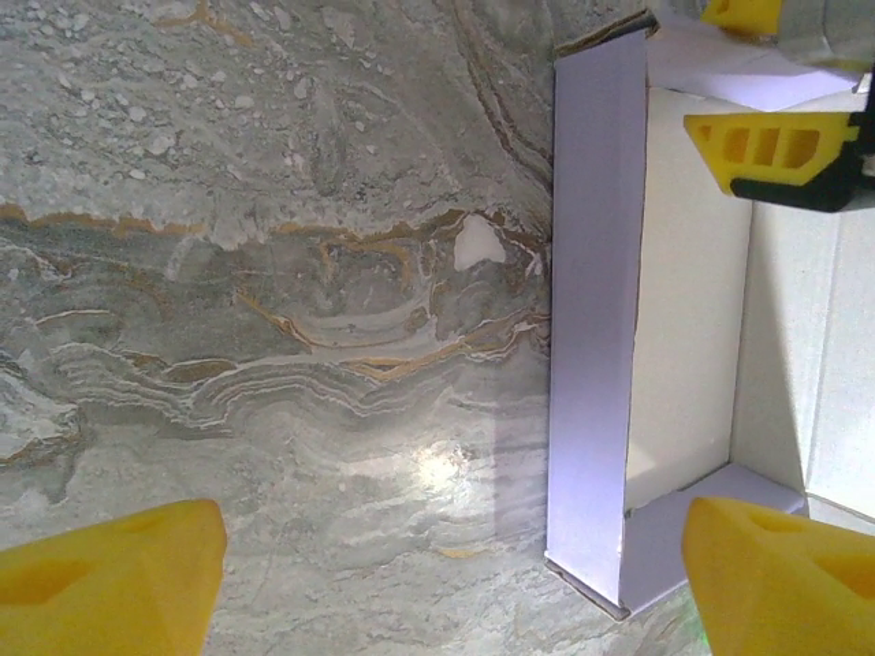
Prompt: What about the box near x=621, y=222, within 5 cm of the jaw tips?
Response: nope

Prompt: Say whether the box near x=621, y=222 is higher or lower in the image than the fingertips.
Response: higher

